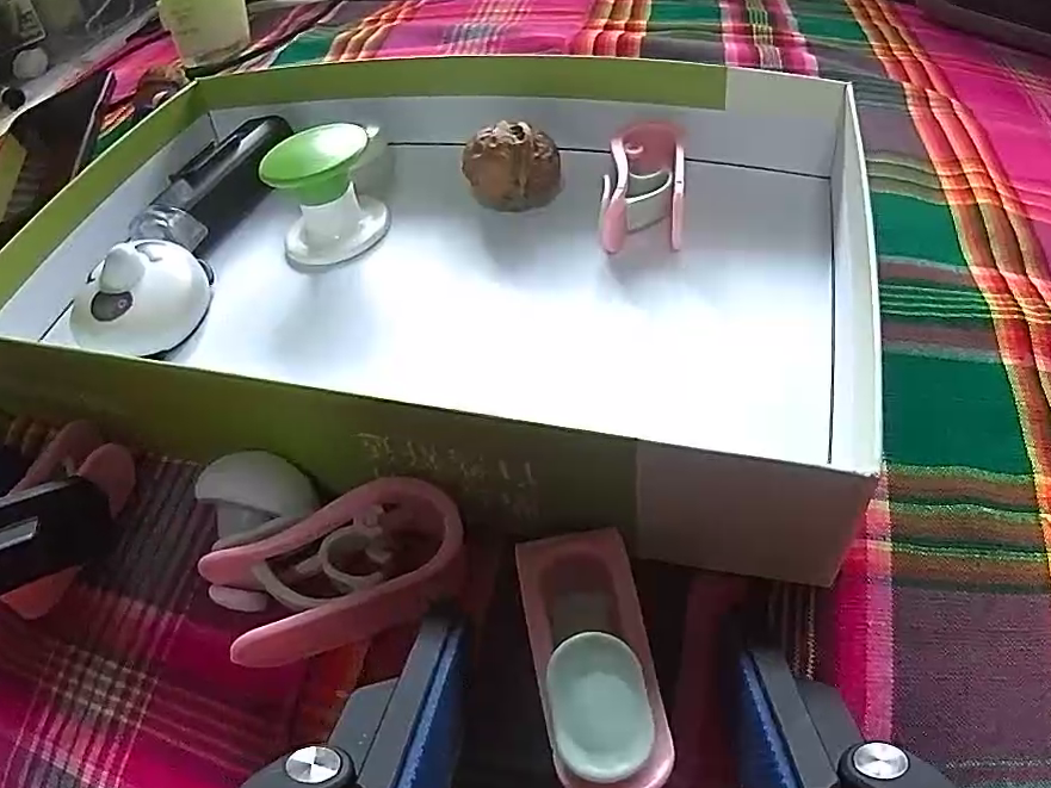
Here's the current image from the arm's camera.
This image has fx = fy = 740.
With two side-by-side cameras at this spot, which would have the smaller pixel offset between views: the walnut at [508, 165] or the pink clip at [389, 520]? the walnut
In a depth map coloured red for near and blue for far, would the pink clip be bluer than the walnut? no
